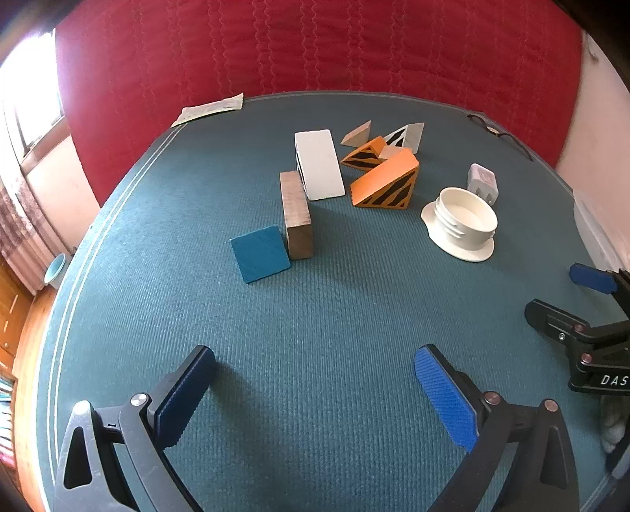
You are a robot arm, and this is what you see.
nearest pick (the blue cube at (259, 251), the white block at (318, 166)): blue cube
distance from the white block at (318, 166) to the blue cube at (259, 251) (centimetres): 8.9
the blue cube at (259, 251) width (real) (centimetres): 2.9
